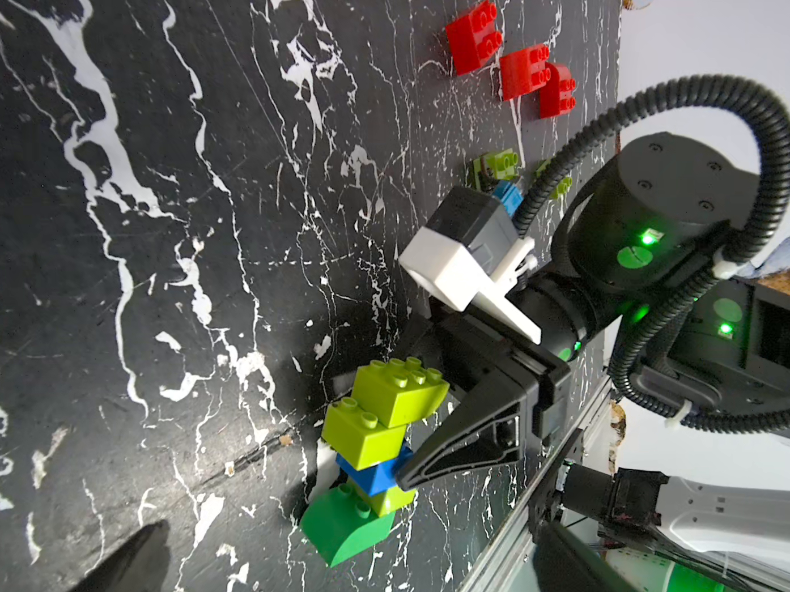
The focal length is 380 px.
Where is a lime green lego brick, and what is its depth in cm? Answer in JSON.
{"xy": [399, 390], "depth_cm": 18.7}
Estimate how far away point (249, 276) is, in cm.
18.1
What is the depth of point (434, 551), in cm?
33.8
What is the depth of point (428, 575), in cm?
33.5
